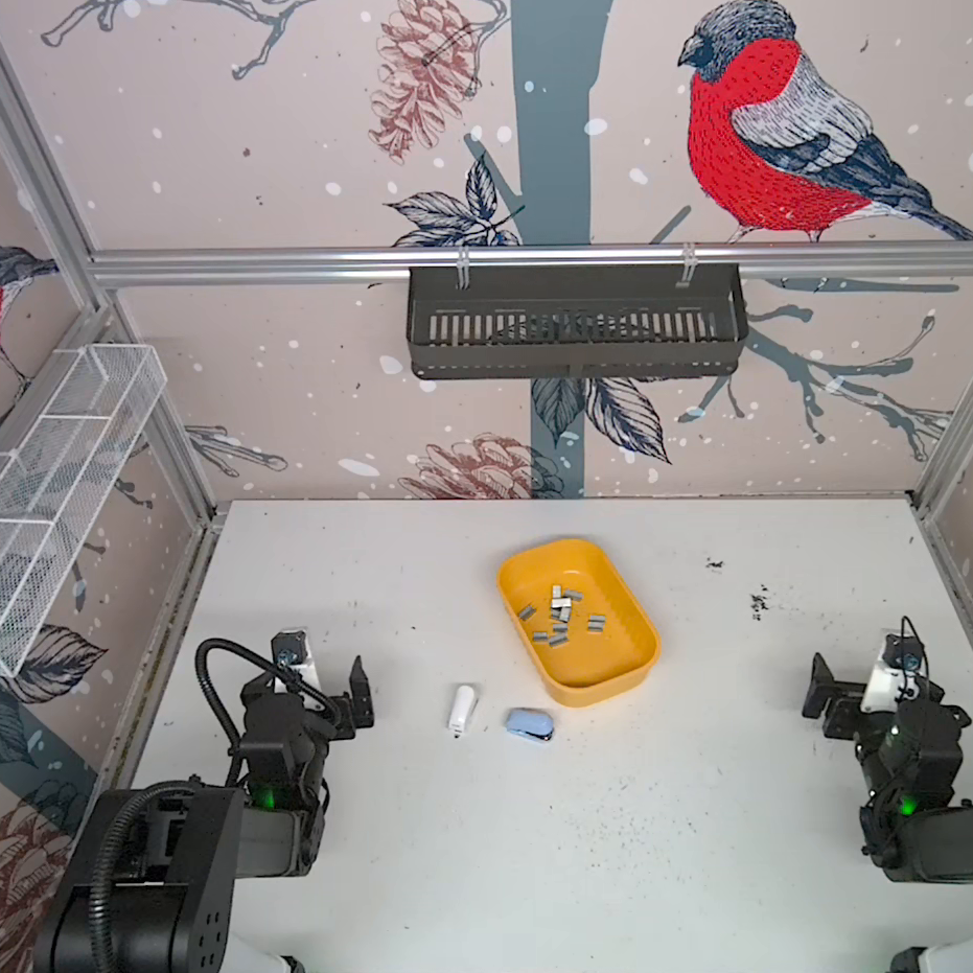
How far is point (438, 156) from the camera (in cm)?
88.1
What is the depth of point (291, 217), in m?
0.918
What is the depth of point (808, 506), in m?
1.245
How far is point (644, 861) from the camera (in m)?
0.870
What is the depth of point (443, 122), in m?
0.855
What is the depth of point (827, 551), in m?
1.178
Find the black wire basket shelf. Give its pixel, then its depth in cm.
(489, 327), 108.1 cm
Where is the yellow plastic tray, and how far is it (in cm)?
(586, 633), 107.8 cm
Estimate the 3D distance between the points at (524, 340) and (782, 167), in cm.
38.0
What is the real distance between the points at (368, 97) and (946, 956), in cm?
101.3
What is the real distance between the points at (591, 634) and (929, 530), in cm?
62.2
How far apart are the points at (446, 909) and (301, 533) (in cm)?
63.5
